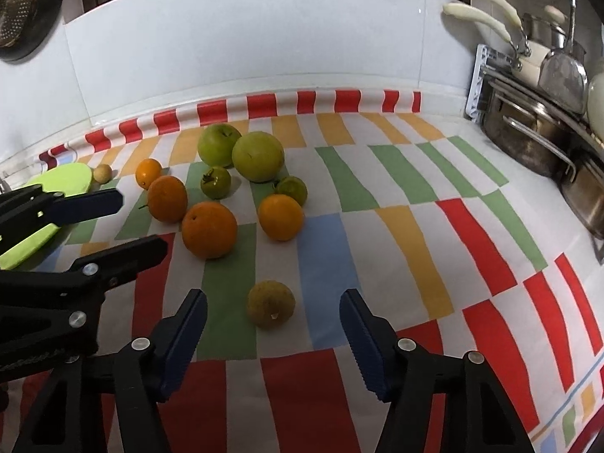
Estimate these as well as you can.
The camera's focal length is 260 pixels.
I'm trying to tell which is farther from the camera, the green plate or the striped cloth at pixel [414, 220].
Answer:
In this photo, of the green plate and the striped cloth at pixel [414, 220], the more distant one is the green plate.
How wide does the hand have to open to take the brownish round fruit at pixel [207, 225] in centimetres?
Answer:
The brownish round fruit at pixel [207, 225] is roughly 4.0 cm across.
Range to the brownish round fruit at pixel [207, 225] in centimetres?
Answer:
In camera coordinates, the brownish round fruit at pixel [207, 225] has a depth of 17.2 cm.
How much distance lies between the brownish round fruit at pixel [207, 225] and the striped cloth at pixel [414, 220], point to point in centimetres?
Answer:
The direct distance between the brownish round fruit at pixel [207, 225] and the striped cloth at pixel [414, 220] works out to 17.2 cm.
